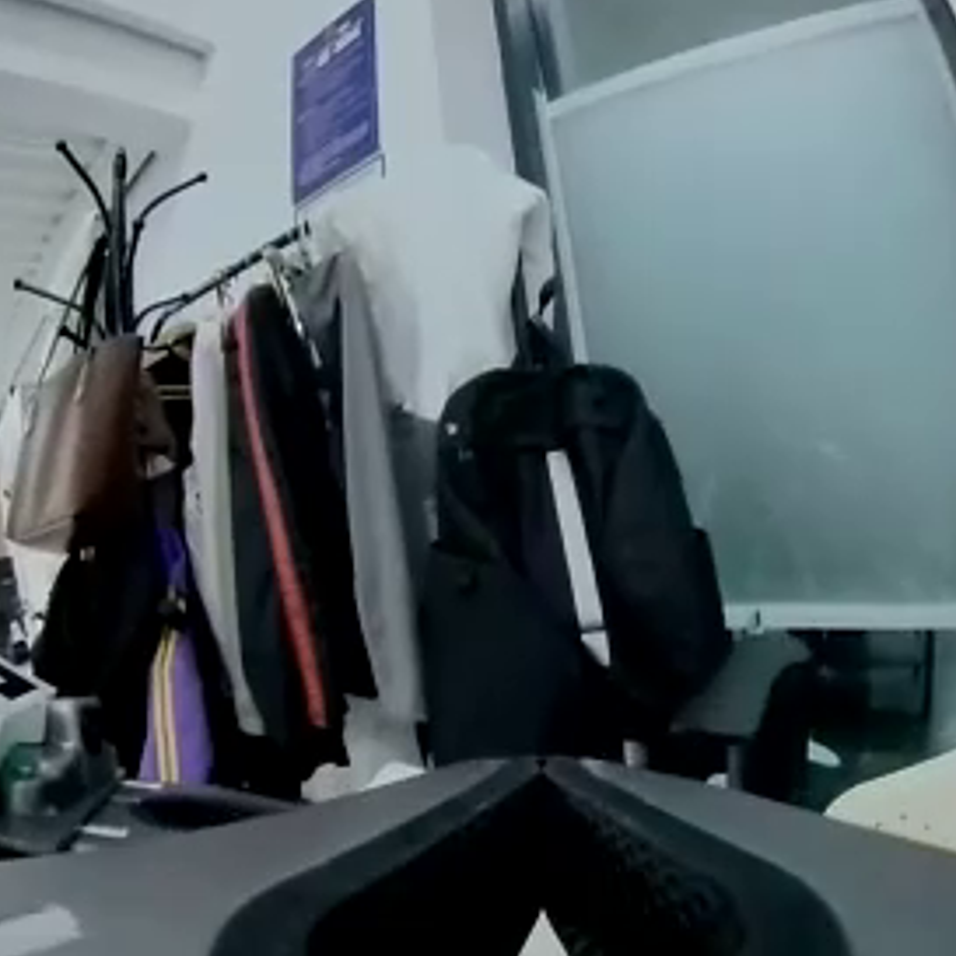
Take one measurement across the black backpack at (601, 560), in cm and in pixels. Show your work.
Physical size ≈ 29.0 cm
Endpoints: (427, 565), (711, 558)
Apparent size = √((711 - 427)² + (565 - 558)²) = 284 px
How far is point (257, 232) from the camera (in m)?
1.15
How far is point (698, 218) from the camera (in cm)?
100.9
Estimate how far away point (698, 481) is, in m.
1.08
